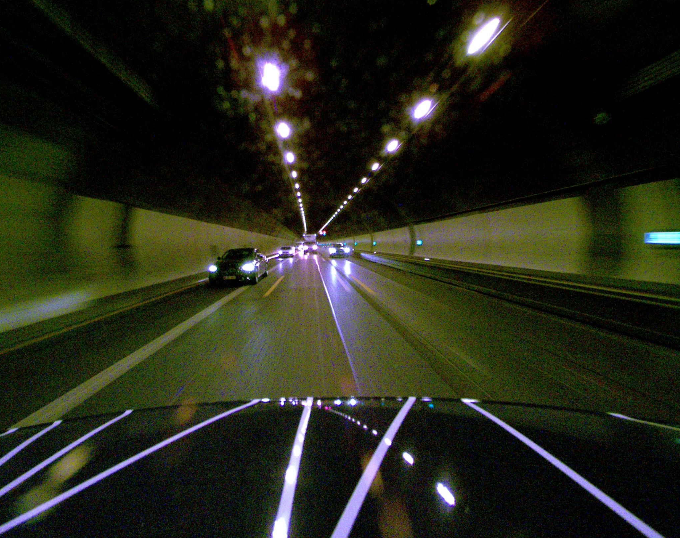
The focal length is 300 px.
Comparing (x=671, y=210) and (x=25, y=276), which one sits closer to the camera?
(x=25, y=276)

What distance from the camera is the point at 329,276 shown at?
1521cm

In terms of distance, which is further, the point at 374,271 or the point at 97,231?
the point at 374,271

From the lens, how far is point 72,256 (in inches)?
301

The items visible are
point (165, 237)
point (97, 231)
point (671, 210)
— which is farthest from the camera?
point (165, 237)

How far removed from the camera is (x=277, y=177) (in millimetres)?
23340

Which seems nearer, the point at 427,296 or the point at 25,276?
the point at 25,276

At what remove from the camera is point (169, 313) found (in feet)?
24.7

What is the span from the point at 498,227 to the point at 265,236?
101 ft

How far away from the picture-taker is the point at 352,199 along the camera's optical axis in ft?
129

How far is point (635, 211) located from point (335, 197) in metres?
34.3

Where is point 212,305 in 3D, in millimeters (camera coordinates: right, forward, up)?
(-3754, 8540, -1041)

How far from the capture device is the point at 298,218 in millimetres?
64067

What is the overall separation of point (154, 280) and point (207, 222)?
698cm

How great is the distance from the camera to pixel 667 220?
31.2ft

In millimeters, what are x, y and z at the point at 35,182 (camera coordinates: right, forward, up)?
(-6522, 5715, 1836)

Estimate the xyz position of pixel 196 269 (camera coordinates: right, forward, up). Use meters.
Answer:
(-7.98, 15.97, -0.05)

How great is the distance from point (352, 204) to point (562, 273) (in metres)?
33.1

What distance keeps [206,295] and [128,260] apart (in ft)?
10.4

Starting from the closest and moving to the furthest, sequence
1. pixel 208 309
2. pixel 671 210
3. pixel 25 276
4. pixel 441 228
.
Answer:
1. pixel 25 276
2. pixel 208 309
3. pixel 671 210
4. pixel 441 228

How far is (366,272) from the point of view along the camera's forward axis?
53.8ft

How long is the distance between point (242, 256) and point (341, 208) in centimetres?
3834

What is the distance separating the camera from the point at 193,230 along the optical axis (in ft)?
52.1
